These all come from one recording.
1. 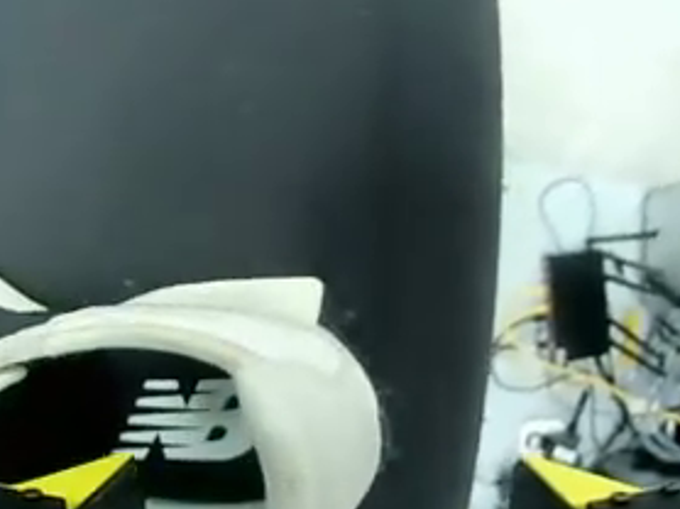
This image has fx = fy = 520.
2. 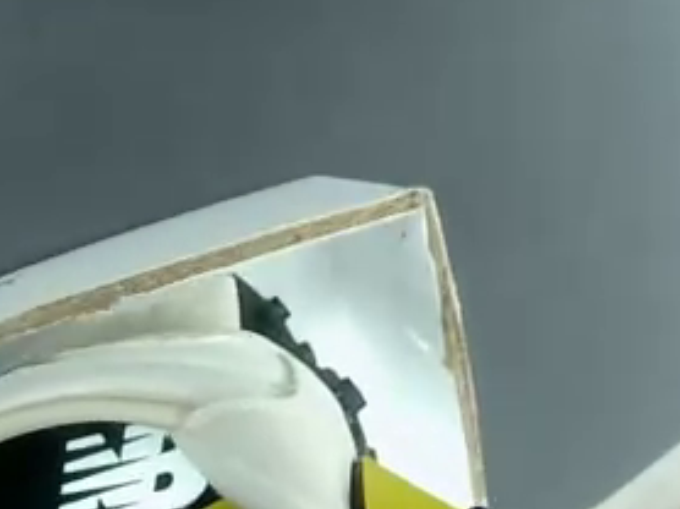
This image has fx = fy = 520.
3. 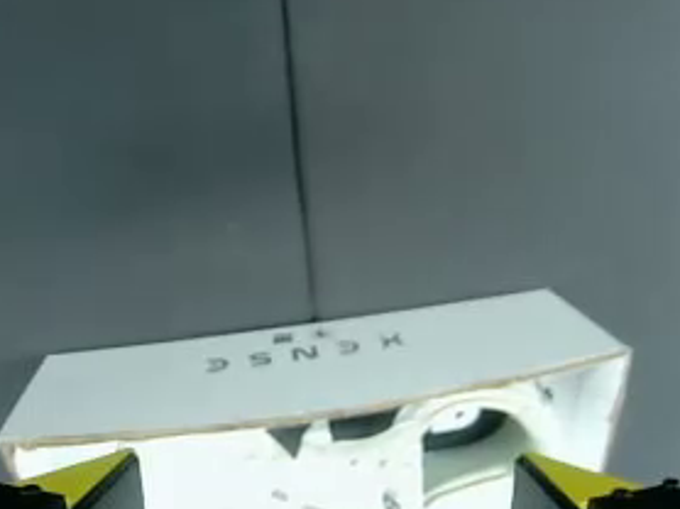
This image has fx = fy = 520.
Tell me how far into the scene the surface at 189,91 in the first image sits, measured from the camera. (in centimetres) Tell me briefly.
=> Estimated at 21.2 cm.
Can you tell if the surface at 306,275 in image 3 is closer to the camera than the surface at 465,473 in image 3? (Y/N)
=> N.
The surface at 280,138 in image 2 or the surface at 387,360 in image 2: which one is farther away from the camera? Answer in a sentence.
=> The surface at 280,138 in image 2 is farther.
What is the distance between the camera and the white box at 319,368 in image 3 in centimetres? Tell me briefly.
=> Close to 29.1 cm.
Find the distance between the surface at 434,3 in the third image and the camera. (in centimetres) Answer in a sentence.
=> I'd say 29.4 cm.
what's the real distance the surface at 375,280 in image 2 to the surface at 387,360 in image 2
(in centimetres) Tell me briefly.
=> Close to 2.6 cm.
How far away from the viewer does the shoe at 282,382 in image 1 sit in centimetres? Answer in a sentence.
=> Its depth is about 10.4 cm.
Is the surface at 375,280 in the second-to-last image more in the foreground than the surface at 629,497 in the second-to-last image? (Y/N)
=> Y.
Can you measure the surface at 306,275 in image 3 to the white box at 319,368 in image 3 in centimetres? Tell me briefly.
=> About 6.8 cm.
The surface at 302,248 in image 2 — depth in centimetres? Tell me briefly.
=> About 13.4 cm from the camera.
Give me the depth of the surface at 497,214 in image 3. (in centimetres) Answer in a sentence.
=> The surface at 497,214 in image 3 sits about 34.3 cm away.
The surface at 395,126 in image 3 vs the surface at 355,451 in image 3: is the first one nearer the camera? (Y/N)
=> N.
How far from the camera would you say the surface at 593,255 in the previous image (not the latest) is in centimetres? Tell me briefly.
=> Around 29.4 cm.
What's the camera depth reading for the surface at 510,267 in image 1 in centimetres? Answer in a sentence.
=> The surface at 510,267 in image 1 sits about 88.5 cm away.
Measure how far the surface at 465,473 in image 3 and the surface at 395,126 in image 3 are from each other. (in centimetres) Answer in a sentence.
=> That's roughly 21.9 cm.
